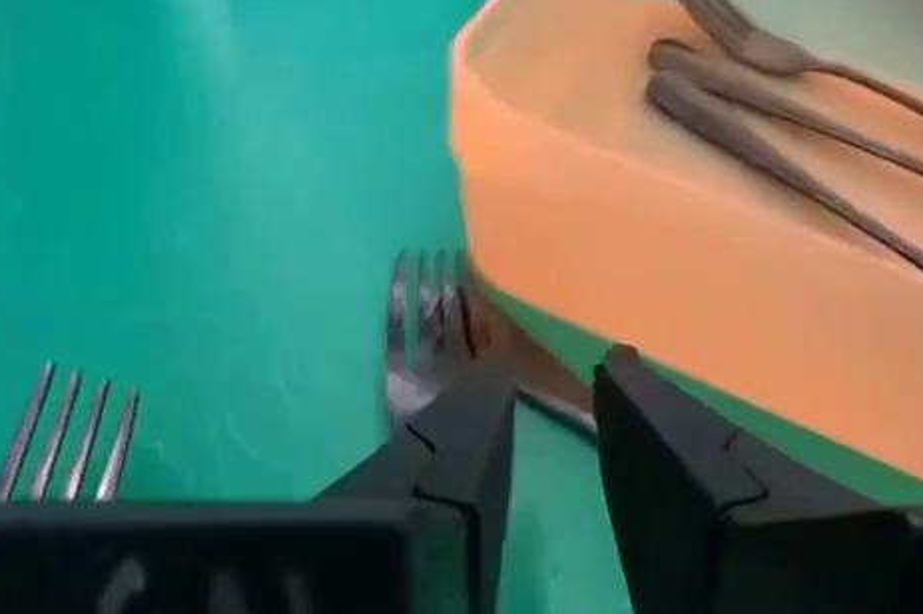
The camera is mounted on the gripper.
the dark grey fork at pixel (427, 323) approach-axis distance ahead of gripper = 0.059m
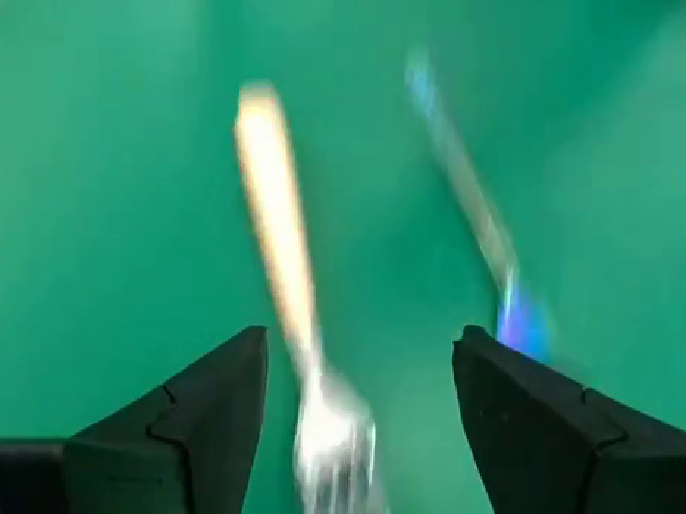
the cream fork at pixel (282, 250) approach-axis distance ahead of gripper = 0.095m
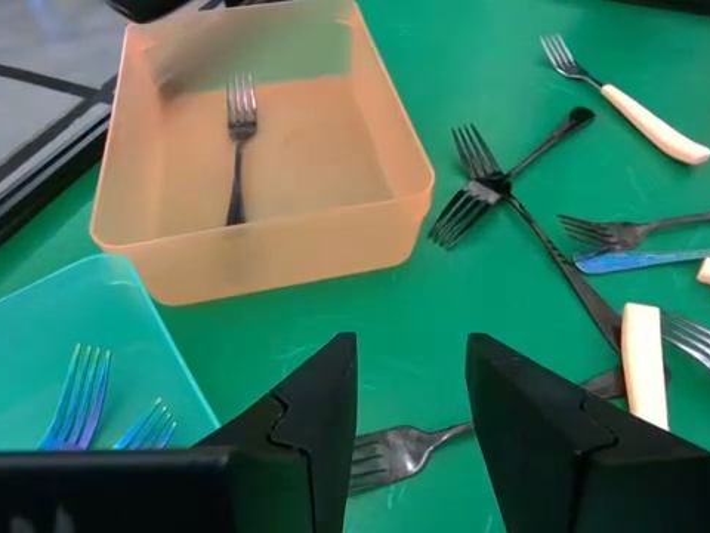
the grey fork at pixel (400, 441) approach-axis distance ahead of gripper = 0.102m
